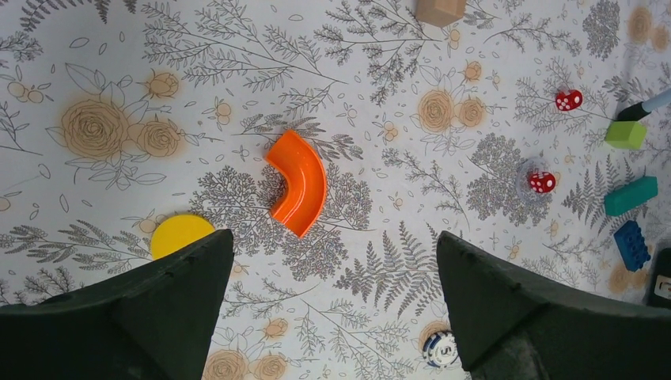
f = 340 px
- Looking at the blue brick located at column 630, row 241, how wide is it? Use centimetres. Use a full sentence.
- The estimated width of the blue brick located at column 630, row 241 is 3.2 cm.
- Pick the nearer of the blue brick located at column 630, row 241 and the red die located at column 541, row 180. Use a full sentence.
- From the camera's viewpoint, the closer of the blue brick located at column 630, row 241 and the red die located at column 541, row 180 is the red die.
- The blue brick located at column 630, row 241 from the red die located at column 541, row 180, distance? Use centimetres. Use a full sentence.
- Taking depth into account, the blue brick located at column 630, row 241 and the red die located at column 541, row 180 are 19.0 cm apart.
